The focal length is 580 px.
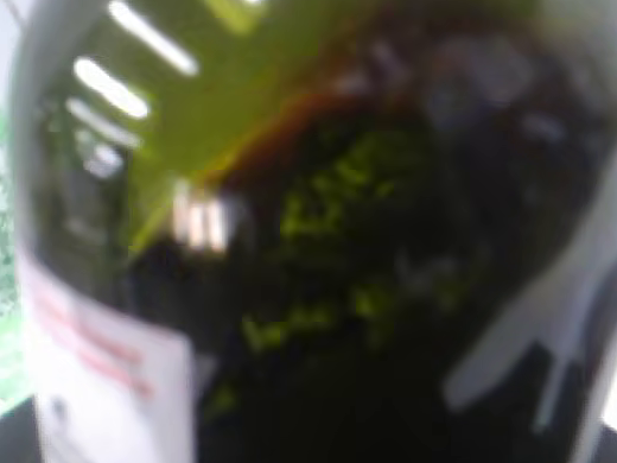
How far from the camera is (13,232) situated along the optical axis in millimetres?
222

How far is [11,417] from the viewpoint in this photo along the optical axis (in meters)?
0.081

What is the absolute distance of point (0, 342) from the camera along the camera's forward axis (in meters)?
0.227

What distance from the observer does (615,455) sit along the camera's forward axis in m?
0.076

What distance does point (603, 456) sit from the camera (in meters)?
0.076

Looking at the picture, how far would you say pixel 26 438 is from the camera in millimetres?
76
